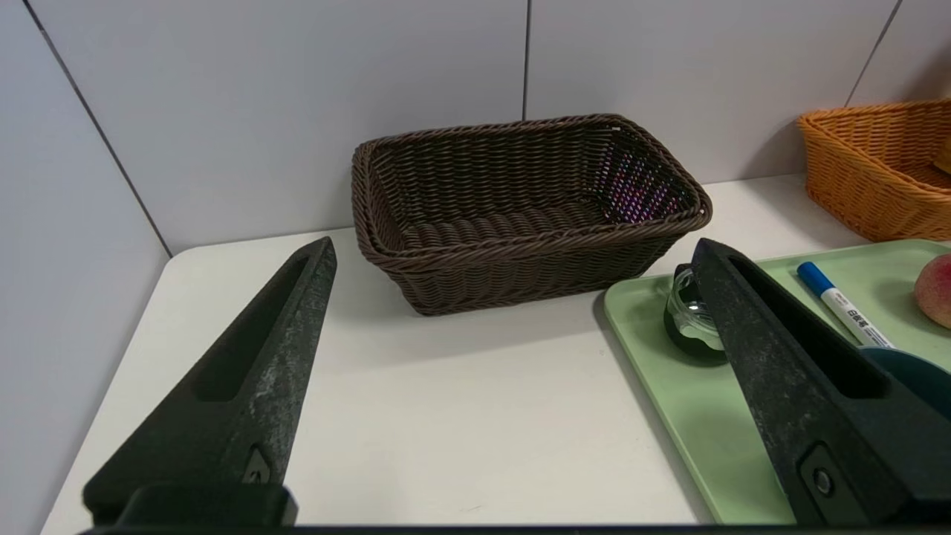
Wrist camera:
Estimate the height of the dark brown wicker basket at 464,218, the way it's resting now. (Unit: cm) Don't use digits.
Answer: ten centimetres
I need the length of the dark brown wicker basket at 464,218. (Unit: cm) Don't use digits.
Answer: twenty-nine centimetres
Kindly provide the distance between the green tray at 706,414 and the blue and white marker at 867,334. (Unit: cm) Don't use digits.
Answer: seventeen centimetres
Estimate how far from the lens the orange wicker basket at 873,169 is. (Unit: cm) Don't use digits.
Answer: forty-six centimetres
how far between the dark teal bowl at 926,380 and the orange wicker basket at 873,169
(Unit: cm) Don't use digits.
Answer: twenty-nine centimetres
